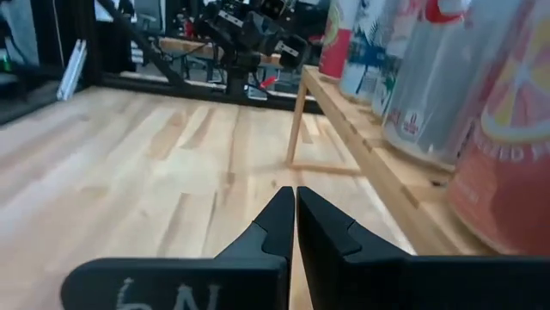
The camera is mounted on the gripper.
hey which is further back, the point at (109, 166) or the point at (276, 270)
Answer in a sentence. The point at (109, 166) is further.
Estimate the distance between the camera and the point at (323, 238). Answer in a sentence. It's roughly 7.0 cm from the lens.
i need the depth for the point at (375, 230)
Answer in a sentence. I'd estimate 33.2 cm.
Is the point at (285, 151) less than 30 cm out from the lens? Nope.
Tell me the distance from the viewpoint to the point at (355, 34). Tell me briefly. 26.9 cm.
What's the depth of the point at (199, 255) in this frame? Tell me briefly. Roughly 27.3 cm.
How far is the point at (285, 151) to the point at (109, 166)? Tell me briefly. Approximately 26.8 cm.
